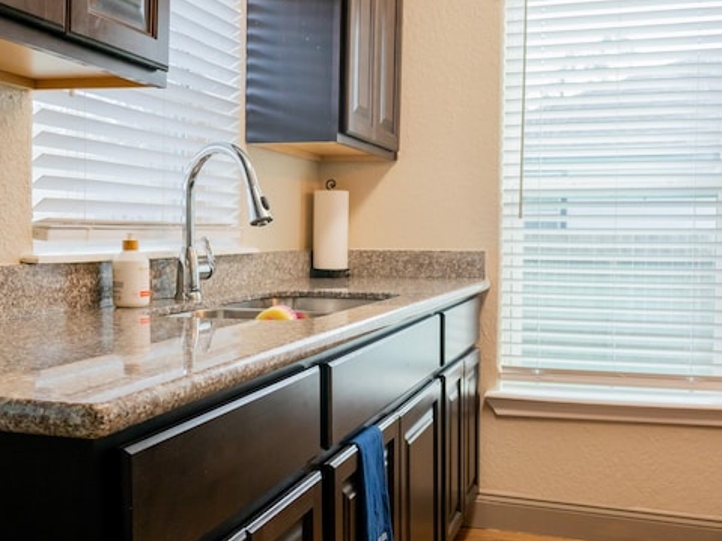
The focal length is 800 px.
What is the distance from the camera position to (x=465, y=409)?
101 inches

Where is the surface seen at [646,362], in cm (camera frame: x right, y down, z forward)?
(98, 32, 270)

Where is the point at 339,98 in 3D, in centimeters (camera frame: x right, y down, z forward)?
(-6, -51, 235)

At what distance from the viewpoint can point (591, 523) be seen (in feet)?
9.04

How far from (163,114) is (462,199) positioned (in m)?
1.22

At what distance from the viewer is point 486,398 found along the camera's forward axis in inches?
111

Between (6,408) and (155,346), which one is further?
(155,346)

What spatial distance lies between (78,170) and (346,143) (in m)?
0.91

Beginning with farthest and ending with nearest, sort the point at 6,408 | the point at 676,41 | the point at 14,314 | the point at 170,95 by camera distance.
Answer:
1. the point at 676,41
2. the point at 170,95
3. the point at 14,314
4. the point at 6,408

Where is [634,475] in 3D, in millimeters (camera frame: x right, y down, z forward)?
(940, 707, 2720)

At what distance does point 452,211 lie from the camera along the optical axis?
2898mm

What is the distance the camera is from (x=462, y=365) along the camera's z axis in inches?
98.2

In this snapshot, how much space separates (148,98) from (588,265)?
1583 mm

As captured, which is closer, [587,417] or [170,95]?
[170,95]

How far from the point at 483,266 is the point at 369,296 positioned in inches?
28.5

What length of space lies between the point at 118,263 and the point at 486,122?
5.13 ft

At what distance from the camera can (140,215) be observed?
6.44 feet

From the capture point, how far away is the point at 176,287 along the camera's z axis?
1.93m

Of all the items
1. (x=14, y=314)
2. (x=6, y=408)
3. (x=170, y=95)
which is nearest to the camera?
(x=6, y=408)

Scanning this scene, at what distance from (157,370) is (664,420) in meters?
2.15

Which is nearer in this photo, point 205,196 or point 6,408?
point 6,408

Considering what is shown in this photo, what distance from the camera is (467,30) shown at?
9.32 feet

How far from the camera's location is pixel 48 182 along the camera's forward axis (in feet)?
5.43
